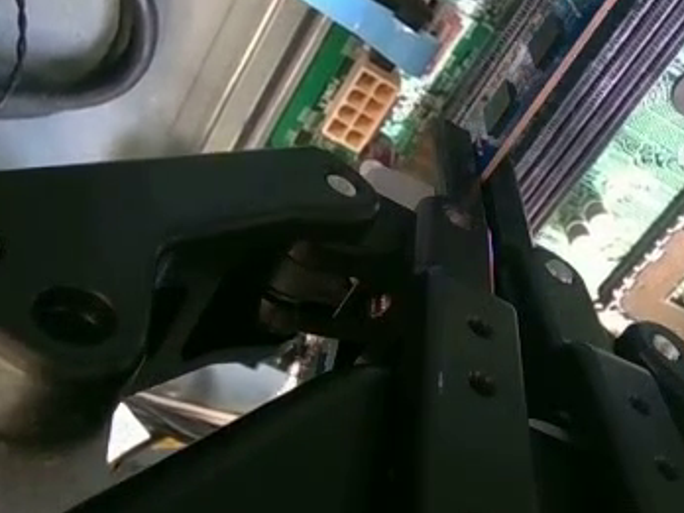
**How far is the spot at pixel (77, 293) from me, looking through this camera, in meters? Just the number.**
0.075

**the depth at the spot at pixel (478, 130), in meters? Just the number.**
0.169

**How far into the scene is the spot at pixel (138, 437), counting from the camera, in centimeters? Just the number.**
20.3

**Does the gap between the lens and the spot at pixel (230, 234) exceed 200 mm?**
No

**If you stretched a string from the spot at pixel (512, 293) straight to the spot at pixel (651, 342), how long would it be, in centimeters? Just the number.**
2.2

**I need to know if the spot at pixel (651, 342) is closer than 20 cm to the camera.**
Yes

